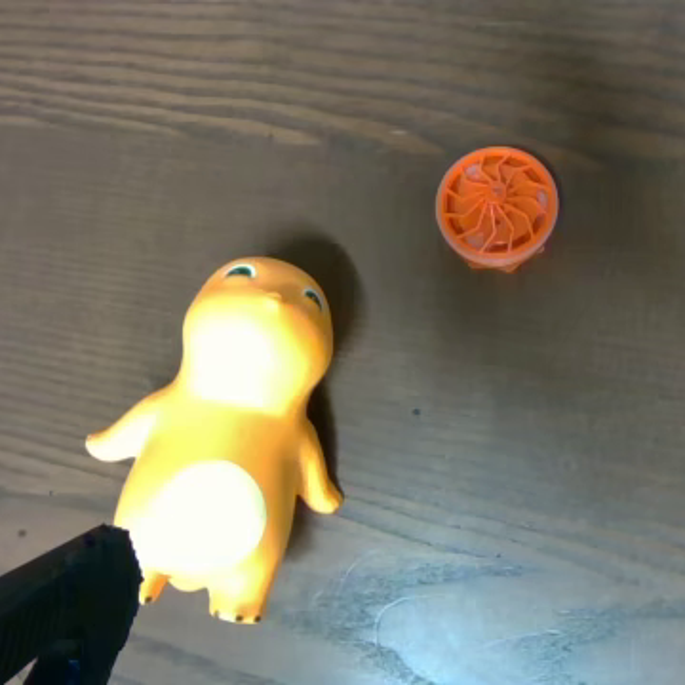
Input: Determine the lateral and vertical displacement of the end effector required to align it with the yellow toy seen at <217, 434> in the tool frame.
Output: It's 7.4 cm left and 5.9 cm down in the gripper's frame.
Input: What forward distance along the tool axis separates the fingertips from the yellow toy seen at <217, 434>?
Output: 12.0 cm.
